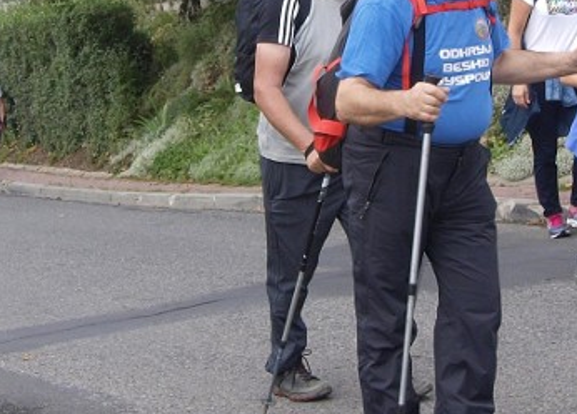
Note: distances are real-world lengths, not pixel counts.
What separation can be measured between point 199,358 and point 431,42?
10.6 feet

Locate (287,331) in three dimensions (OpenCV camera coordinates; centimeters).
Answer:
(0, 52, 724)

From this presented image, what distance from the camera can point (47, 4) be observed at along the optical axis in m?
30.9

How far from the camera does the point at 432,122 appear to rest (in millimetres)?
5514

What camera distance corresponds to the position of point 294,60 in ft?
22.9

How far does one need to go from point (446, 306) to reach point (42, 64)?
83.2 feet

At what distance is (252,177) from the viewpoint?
20.1 m

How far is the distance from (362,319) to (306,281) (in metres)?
1.13

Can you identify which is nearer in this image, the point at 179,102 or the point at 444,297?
the point at 444,297

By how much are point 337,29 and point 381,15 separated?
1.31 meters

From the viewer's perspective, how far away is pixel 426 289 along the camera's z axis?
9556 millimetres

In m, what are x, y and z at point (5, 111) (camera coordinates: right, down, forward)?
(-4.88, -1.66, 29.68)

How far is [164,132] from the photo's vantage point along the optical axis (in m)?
25.1

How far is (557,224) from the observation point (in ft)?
35.7

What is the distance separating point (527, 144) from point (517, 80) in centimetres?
913

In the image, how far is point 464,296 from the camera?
5.85 m

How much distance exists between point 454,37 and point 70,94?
23.9 meters

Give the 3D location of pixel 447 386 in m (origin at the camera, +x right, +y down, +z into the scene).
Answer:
(0.55, 0.61, 5.87)

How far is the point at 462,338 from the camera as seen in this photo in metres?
5.83
